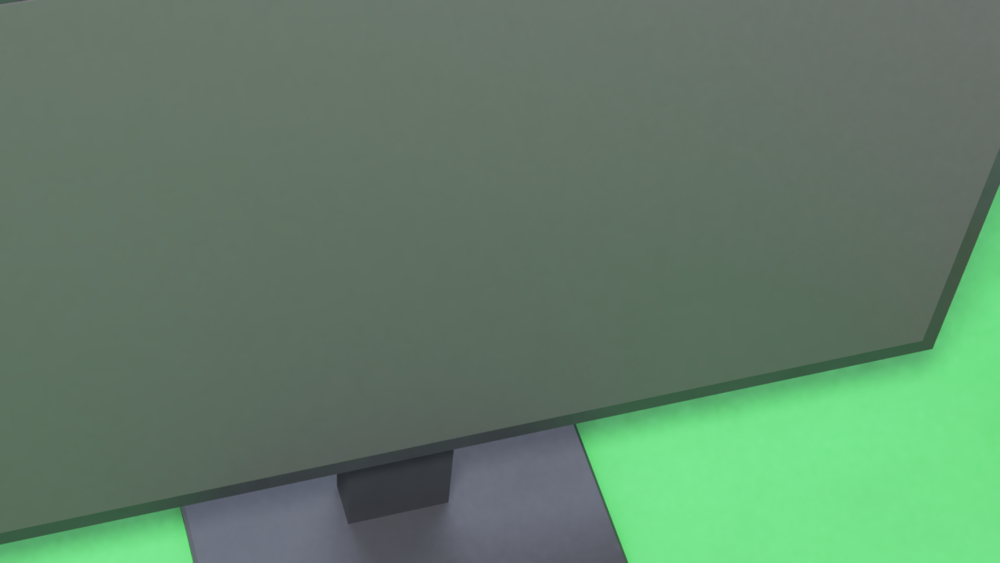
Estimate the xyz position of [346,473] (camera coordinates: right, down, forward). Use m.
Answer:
(-0.079, 0.098, 1.046)

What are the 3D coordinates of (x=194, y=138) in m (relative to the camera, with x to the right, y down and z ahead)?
(-0.119, -0.056, 0.791)

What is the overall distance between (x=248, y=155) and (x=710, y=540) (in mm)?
405

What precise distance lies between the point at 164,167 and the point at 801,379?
48.7 centimetres

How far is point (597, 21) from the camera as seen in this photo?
80.6cm

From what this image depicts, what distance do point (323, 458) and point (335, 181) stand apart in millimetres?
206

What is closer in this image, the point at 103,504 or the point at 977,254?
the point at 103,504

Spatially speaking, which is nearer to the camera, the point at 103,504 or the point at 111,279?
the point at 111,279

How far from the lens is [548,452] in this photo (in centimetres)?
111.0

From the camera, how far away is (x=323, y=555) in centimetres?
106.1

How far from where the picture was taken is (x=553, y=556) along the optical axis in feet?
3.511

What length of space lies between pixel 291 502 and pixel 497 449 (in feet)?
0.380

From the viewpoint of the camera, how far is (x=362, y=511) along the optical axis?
3.503ft

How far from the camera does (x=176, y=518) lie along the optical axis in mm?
1079

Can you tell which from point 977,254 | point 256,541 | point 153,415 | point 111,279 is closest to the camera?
point 111,279

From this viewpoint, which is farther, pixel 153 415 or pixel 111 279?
pixel 153 415

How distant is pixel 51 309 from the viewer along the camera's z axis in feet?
2.778

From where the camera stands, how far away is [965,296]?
3.976 feet

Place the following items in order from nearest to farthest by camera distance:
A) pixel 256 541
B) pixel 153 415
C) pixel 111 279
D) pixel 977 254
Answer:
pixel 111 279 < pixel 153 415 < pixel 256 541 < pixel 977 254

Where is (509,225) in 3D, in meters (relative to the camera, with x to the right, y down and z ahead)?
(0.004, -0.025, 0.894)

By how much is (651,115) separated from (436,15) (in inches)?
4.99

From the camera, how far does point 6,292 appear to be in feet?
2.724

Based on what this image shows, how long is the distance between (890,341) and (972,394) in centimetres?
12.4
